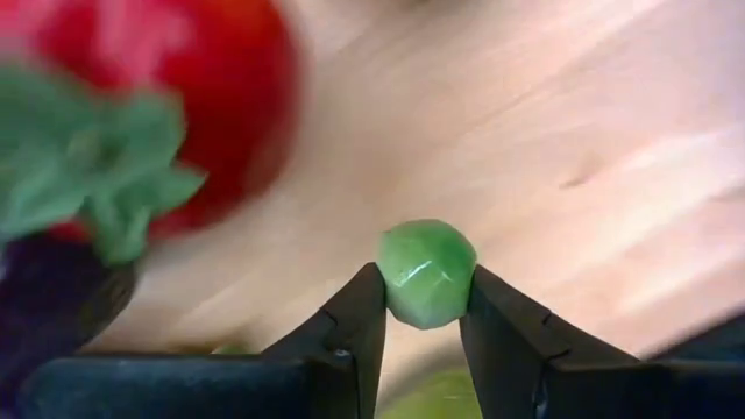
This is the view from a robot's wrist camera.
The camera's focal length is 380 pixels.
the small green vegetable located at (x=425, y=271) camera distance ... 9.2 cm
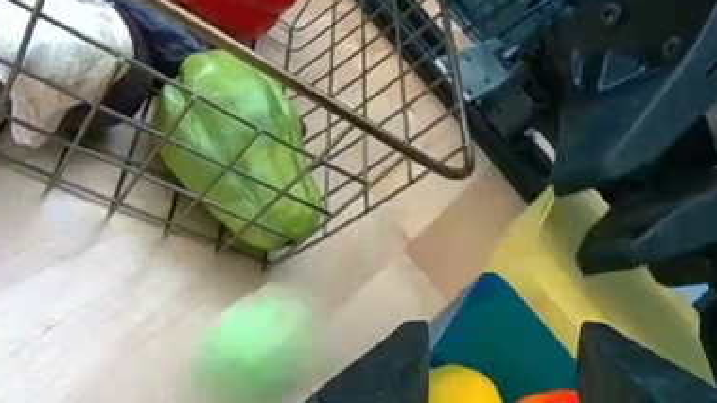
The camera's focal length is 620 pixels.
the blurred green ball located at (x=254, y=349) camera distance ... 28.6 cm
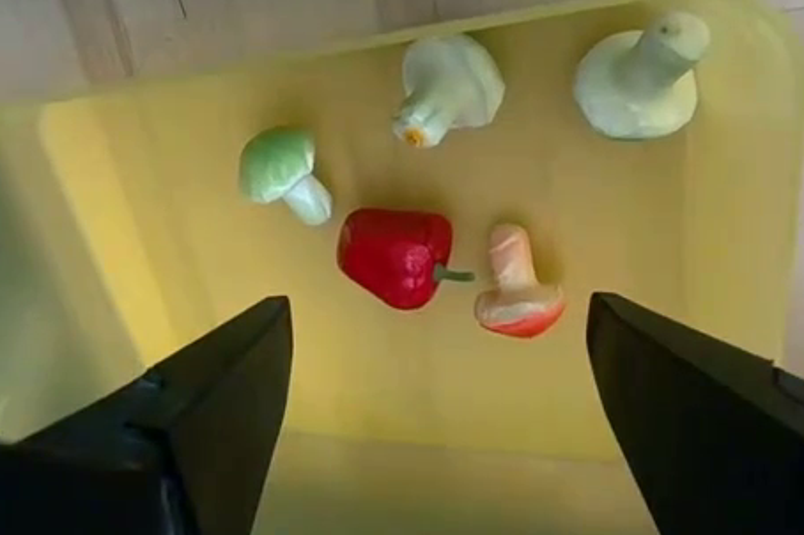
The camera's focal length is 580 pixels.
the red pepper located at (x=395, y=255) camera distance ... 18.0 cm
